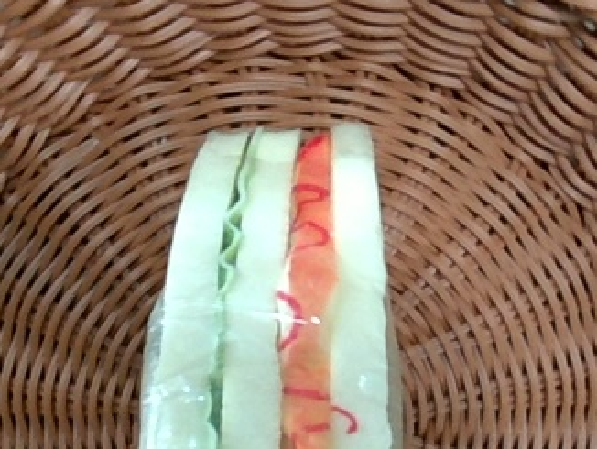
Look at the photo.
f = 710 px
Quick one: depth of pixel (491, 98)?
In this image, the depth of pixel (491, 98) is roughly 21.1 cm.
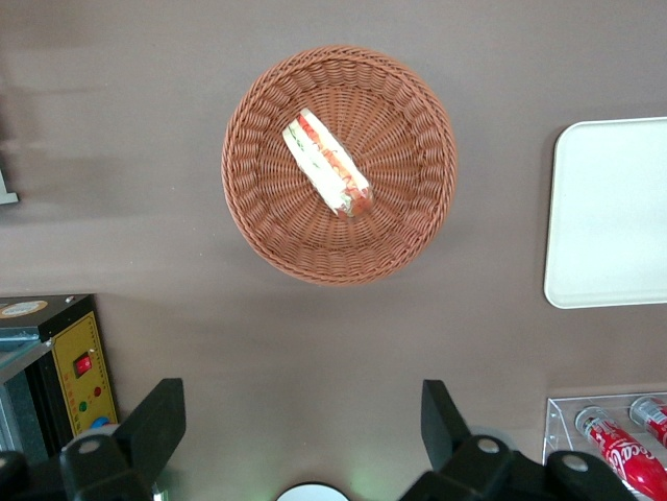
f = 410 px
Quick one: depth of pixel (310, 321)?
In this image, the depth of pixel (310, 321) is roughly 61.5 cm.
